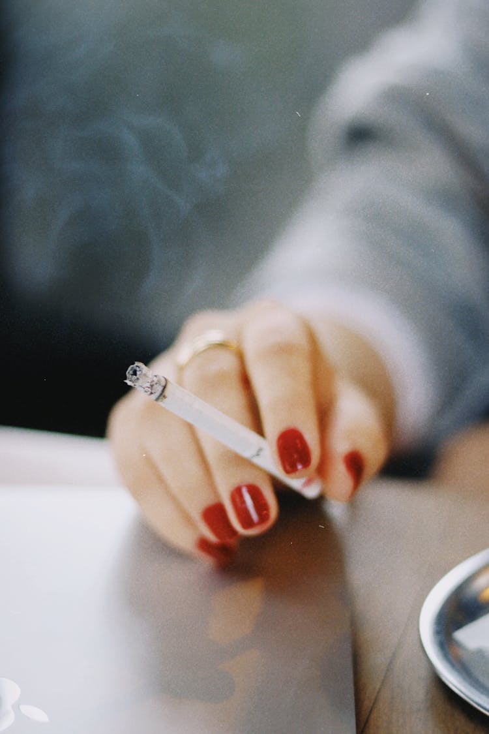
> How far is the spot at pixel (95, 436) from where the picture was taken, in millimetres?
around 327 millimetres
> how much behind the cigarette at (215, 425) is the gold ring at (205, 345)
Answer in millimetres.
around 57 millimetres
> The spot at pixel (106, 225) — depth, in millimetres?
around 340 millimetres
